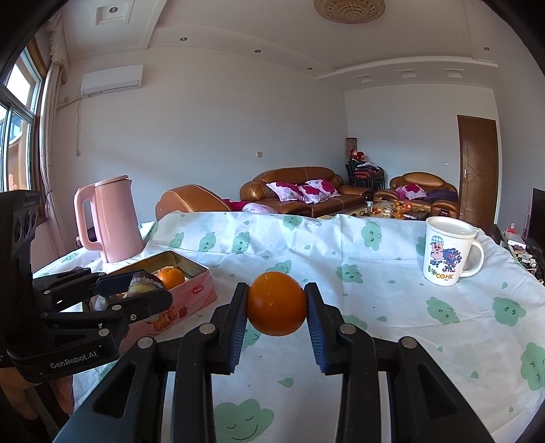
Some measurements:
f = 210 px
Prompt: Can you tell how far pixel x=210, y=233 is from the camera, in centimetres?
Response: 50.3 cm

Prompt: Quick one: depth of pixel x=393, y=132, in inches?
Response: 134.9 in

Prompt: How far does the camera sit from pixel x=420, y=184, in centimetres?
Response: 298.5 cm

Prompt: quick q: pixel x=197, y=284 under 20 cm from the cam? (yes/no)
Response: no

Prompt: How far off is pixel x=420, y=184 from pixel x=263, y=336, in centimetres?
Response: 392.9 cm

